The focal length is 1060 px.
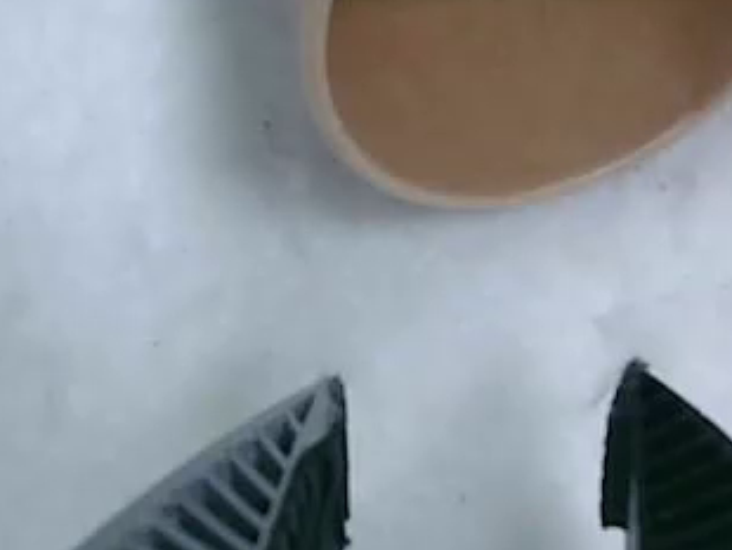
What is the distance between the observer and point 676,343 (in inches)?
5.78

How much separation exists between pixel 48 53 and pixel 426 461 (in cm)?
10.4

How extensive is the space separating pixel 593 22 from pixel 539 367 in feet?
0.18

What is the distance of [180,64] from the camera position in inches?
7.34

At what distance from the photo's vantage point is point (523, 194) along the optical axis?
0.516ft

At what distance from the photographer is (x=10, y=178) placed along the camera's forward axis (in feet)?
0.63

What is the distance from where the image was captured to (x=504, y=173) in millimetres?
159

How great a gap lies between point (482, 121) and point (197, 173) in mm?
49

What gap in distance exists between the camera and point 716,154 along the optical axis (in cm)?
15.2

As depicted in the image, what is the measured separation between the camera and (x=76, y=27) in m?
0.20

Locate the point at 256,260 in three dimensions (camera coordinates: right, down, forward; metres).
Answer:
(-0.017, -0.002, 0.171)

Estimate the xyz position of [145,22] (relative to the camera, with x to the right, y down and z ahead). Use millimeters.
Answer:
(-40, -46, 192)

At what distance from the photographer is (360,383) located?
0.16 meters

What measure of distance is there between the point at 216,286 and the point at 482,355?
1.78 inches

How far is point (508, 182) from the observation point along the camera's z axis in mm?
158

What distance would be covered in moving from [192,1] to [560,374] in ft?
0.31

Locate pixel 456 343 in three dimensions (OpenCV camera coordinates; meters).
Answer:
(0.013, 0.010, 0.157)

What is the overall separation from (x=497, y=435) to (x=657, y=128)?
0.05 meters
